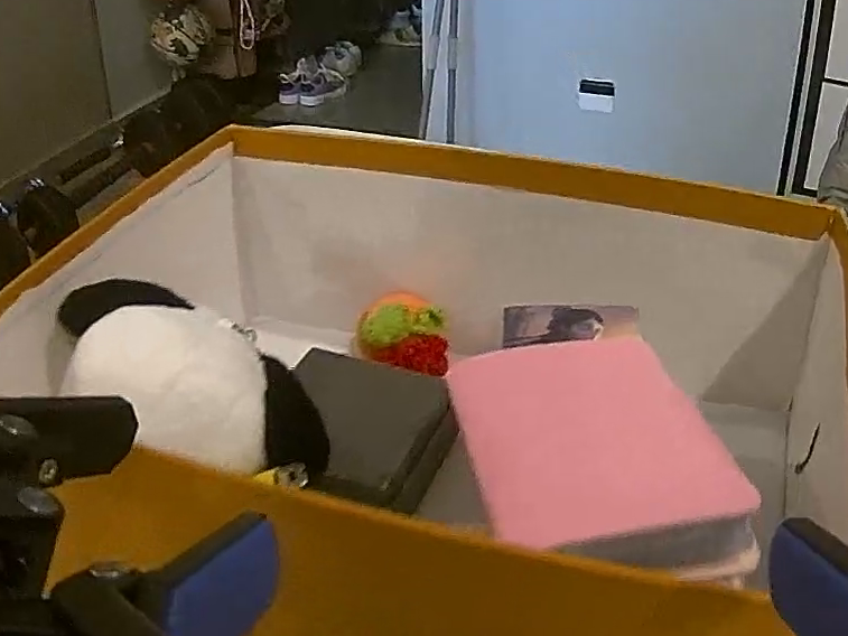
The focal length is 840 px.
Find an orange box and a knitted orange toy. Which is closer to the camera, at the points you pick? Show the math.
Orange box: pixel (475, 614), depth ≈ 19.1 cm
Knitted orange toy: pixel (408, 334), depth ≈ 38.2 cm
Compare the depths: 19.1 < 38.2
Closer: orange box
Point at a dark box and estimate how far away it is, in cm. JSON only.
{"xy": [374, 423], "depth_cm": 33.4}
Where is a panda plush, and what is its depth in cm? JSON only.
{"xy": [173, 379], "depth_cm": 26.8}
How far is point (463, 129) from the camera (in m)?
2.12
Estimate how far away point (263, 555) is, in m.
0.12
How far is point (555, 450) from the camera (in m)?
0.24
